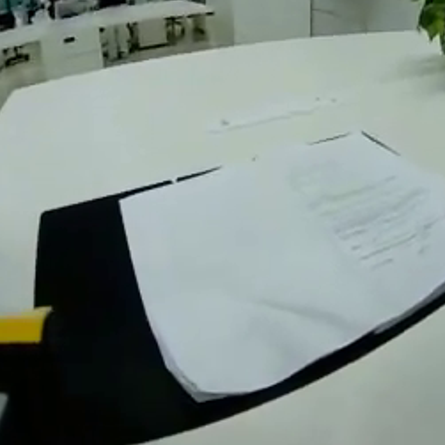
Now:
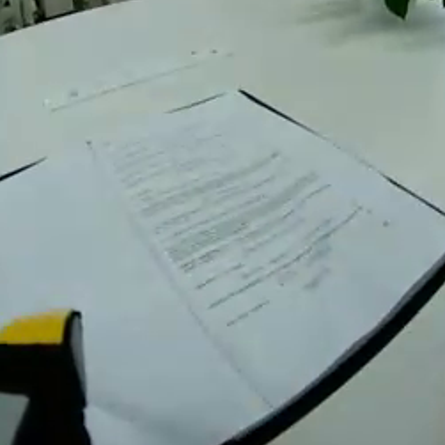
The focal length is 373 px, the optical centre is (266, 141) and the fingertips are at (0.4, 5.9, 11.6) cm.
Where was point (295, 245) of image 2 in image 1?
[410, 229]
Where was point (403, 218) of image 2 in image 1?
out of view
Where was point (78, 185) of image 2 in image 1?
[257, 186]
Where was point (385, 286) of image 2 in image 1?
out of view
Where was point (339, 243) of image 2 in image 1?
[437, 230]
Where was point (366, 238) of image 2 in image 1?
out of view
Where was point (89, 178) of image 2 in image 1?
[265, 182]
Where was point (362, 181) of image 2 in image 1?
out of view
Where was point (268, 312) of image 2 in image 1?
[395, 264]
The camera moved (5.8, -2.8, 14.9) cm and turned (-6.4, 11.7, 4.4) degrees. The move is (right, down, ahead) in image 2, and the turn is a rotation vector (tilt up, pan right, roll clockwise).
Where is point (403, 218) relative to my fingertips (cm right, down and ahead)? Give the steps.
Same point in image 1: out of view, so can't triangulate
Estimated depth ~ 25.4 cm
Right of the camera ~ 9.9 cm
Down from the camera ~ 5.6 cm
Offset = (right, down, depth) - fingertips = (9.9, 5.6, 25.4) - (0.4, 5.9, 11.6) = (9.5, -0.3, 13.8) cm
Between the fingers? no
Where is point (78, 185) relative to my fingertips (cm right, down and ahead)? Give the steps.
Same point in image 1: (257, 186)
Lens distortion: too large to triangulate
Estimated depth ~ 28.8 cm
Right of the camera ~ -16.0 cm
Down from the camera ~ 3.7 cm
Offset = (right, down, depth) - fingertips = (-16.0, 3.7, 28.8) - (0.4, 5.9, 11.6) = (-16.4, -2.2, 17.2) cm
Between the fingers? no
